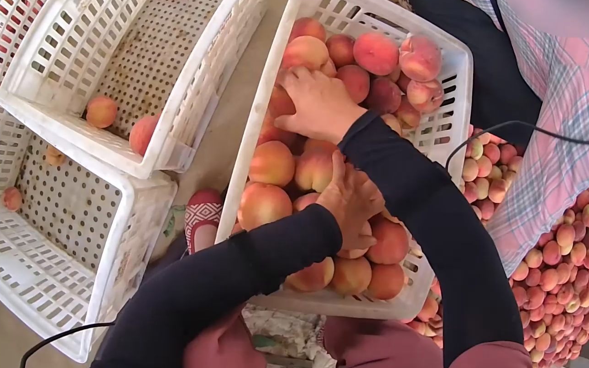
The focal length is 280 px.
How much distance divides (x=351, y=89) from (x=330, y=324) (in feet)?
1.685

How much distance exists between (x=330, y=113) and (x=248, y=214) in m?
0.172

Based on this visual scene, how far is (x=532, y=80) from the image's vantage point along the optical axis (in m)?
0.319

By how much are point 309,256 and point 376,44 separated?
1.180ft

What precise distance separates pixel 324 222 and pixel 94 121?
533mm

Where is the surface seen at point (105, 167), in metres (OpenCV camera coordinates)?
(-0.243, -0.017, 0.301)

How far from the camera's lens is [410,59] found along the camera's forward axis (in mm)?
402

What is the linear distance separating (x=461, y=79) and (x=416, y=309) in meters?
0.413

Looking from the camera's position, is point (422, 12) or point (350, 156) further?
point (422, 12)

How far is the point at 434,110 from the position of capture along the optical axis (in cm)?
48.7

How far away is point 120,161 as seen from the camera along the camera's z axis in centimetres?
30.7

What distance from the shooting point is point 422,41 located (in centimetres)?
38.8

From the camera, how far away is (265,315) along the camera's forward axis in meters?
0.648

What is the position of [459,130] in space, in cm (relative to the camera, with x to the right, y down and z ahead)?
(28.9, -8.7, 42.1)

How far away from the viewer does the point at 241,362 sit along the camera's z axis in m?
0.232

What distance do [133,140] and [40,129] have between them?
0.162 m

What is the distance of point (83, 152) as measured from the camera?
292 millimetres

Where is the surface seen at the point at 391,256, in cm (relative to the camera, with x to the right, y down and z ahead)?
(15.8, 12.0, 42.7)

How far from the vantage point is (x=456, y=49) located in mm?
423
